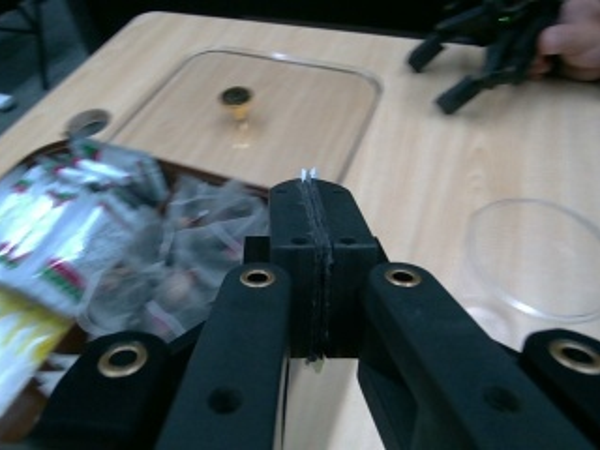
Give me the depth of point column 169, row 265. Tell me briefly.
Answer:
Close to 9.9 inches.
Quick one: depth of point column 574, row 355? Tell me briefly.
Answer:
Around 2.5 inches.
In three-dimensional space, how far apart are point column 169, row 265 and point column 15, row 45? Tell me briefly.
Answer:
92.6 inches or so.
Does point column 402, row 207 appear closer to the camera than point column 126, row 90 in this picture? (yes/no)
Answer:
yes
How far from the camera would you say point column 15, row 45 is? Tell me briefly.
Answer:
Looks like 76.8 inches.
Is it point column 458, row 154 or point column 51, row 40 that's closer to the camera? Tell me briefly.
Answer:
Closer: point column 458, row 154
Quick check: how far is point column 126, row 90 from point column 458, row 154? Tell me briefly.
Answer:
14.7 inches or so.
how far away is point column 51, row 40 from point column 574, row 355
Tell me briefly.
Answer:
About 96.0 inches apart.
